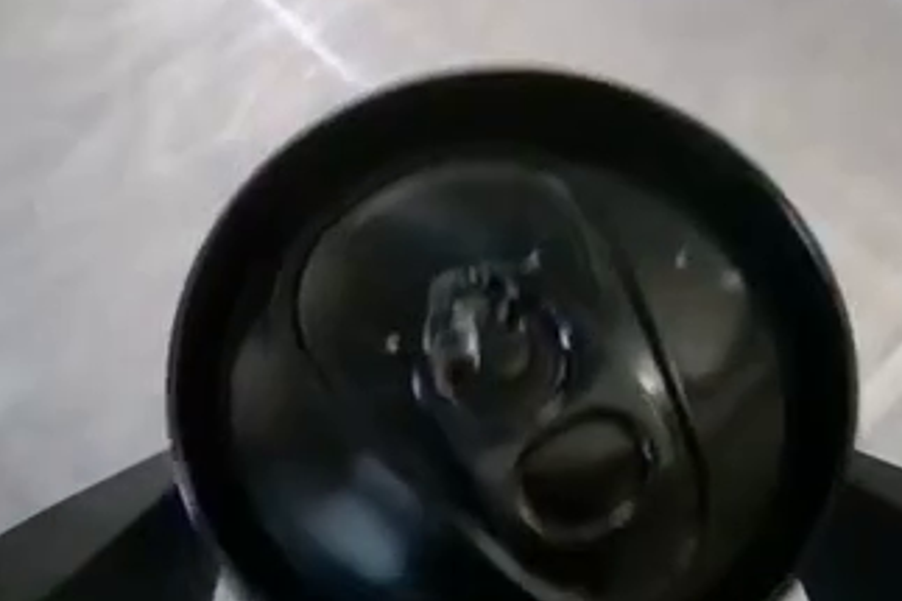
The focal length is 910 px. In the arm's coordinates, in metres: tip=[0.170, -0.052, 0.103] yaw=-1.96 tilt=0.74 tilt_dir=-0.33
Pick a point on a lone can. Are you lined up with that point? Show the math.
Lone can: at (515, 387)
Going straight down, the gripper lands at: (519, 481)
Error right in the picture ≈ -0.001 m
Error up in the picture ≈ 0.004 m
Picture right, in the arm's axes = (cos(yaw), sin(yaw)) = (cos(-1.96), sin(-1.96)) = (-0.379, -0.925)
Picture up, in the arm's axes = (-sin(yaw), cos(yaw)) = (0.925, -0.379)
Move = error right × picture right + error up × picture up = -0.001 × (-0.379, -0.925) + 0.004 × (0.925, -0.379) = (0.004, -0.001) m
Goal = tip + move = (0.170, -0.052) + (0.004, -0.001) = (0.174, -0.053) m
Distance to move = √(0.004² + (-0.001)²) = 0.004 m
Lined up (within 0.02 m)? 0.004 < 0.02, so yes
